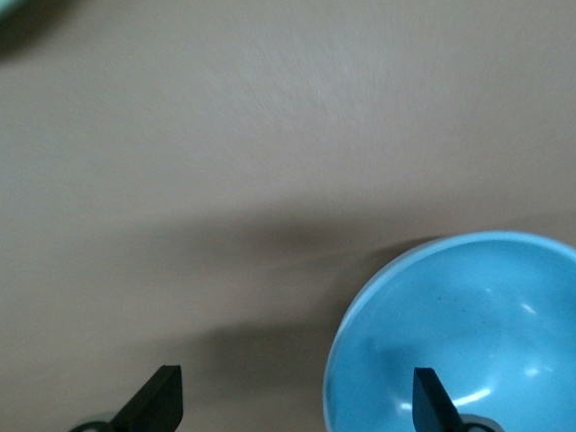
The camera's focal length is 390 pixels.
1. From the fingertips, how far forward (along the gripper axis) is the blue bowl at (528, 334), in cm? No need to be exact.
4 centimetres
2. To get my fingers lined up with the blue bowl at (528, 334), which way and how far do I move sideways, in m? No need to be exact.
Right by 0.12 metres
